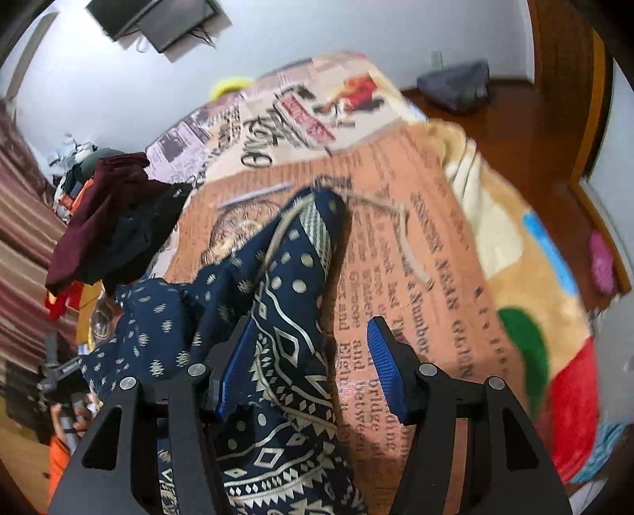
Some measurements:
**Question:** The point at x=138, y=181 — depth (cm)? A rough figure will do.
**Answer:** Approx. 34 cm

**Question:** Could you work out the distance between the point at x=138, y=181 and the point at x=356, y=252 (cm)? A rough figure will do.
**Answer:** Approx. 40 cm

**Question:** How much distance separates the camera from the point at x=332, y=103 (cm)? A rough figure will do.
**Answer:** Approx. 45 cm

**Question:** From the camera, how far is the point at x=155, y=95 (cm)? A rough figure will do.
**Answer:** Approx. 98 cm

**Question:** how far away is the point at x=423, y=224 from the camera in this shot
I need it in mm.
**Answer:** Approx. 171 mm

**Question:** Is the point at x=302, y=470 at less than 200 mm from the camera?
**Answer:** Yes

